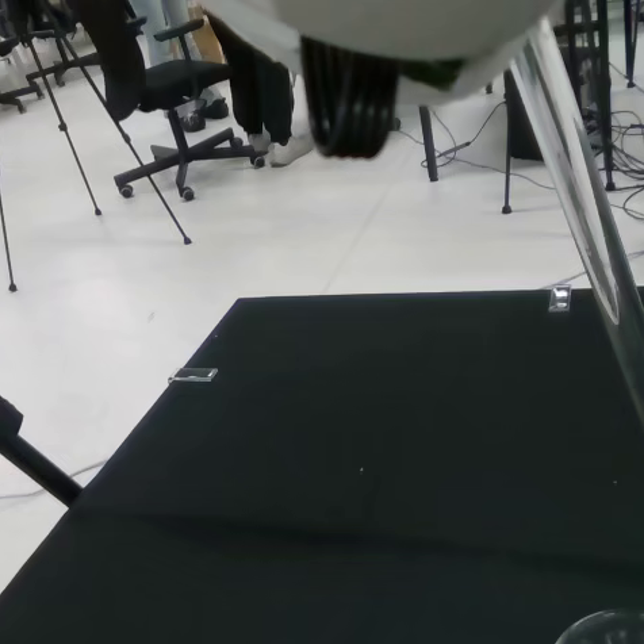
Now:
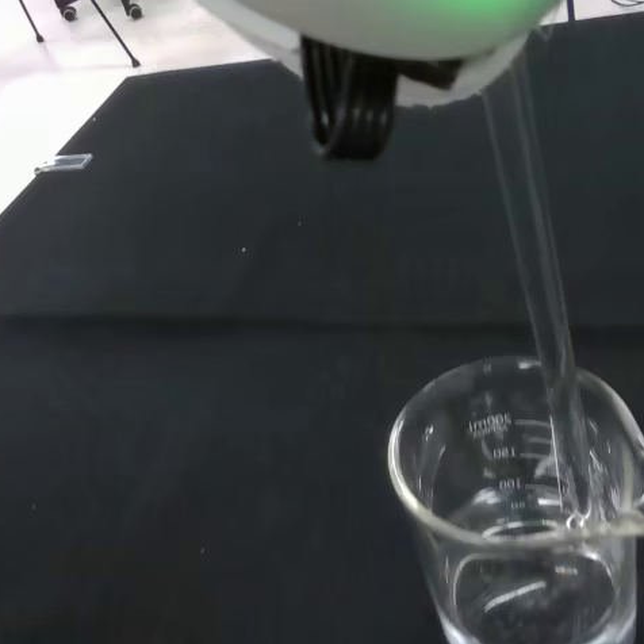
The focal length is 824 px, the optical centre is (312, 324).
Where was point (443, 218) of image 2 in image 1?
[531, 456]
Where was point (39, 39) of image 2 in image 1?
[98, 212]
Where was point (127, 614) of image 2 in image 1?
out of view
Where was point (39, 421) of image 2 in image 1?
[203, 615]
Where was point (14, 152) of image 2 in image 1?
[71, 316]
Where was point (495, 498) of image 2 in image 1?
out of view
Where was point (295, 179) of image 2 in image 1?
[399, 407]
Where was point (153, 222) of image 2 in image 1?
[279, 437]
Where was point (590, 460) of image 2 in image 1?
out of view
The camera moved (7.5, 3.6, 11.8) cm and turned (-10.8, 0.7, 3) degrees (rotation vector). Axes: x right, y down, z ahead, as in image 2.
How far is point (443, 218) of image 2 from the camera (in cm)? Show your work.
In image 1: (531, 456)
Lens distortion: small
With the camera's turn undone = (531, 456) rotated by (10.8, -0.7, -3) degrees = (520, 288)
Parallax in x = 520 - 443 = 77 px
Pixels from centre = 520 - 312 = 208 px
Depth = (focal length * move right - pixels from centre * move ahead) / parallax = (824 * 7.5 - 208 * 11.8) / 77 = (6180 - 2454.4) / 77 = 3725.6 / 77 = 48.4 cm
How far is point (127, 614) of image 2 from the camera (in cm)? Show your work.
In image 1: out of view, so can't triangulate
Estimated depth ≈ 33.7 cm
